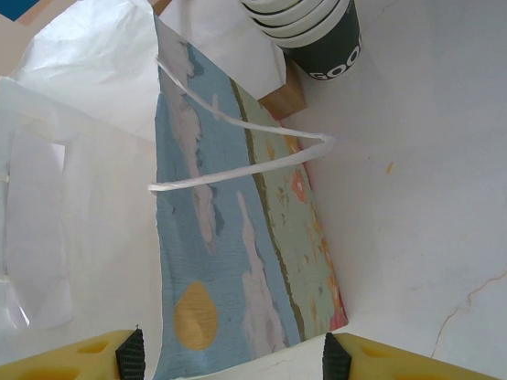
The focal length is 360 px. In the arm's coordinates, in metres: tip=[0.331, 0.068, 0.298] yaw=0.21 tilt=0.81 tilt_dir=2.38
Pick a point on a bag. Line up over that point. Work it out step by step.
Bag: pixel (240, 237)
Spot straight below the gripper: (388, 302)
Offset right in the image ≈ -0.055 m
Offset up in the image ≈ 0.043 m
Image right, in the arm's axes = (cos(yaw), sin(yaw)) = (cos(0.21), sin(0.21)) = (0.978, 0.208)
Image up, in the arm's axes = (-sin(yaw), cos(yaw)) = (-0.208, 0.978)
Move = offset right × image right + offset up × image up = -0.055 × (0.978, 0.208) + 0.043 × (-0.208, 0.978) = (-0.063, 0.031) m
Goal = tip + move = (0.331, 0.068) + (-0.063, 0.031) = (0.268, 0.099) m
Distance to move = √((-0.063)² + 0.031²) = 0.070 m
Lined up already (within 0.02 m)? 0.070 ≥ 0.02, so no
